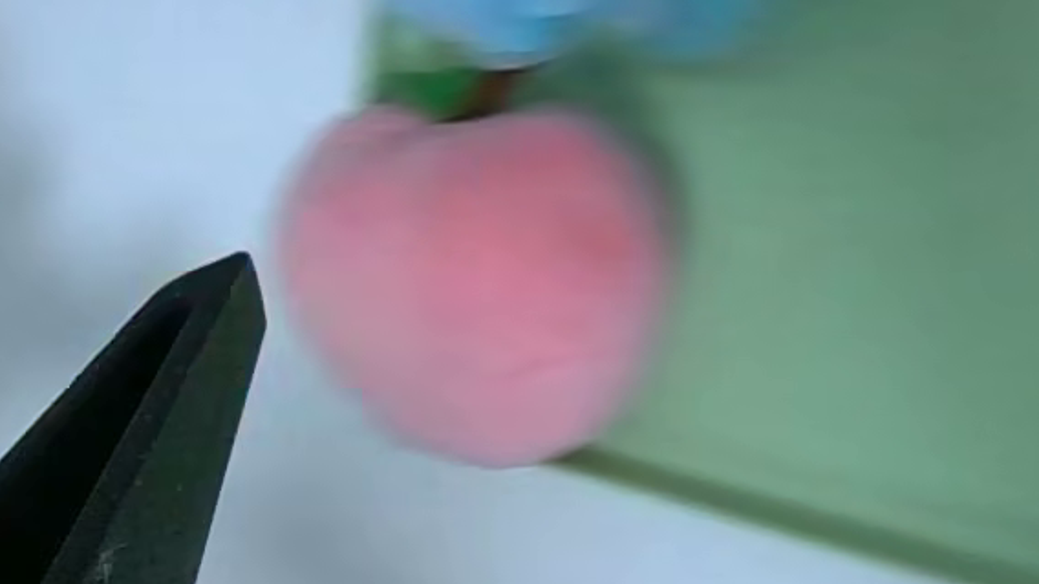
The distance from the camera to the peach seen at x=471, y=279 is 30.4 centimetres.
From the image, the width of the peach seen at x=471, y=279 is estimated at 10.5 centimetres.
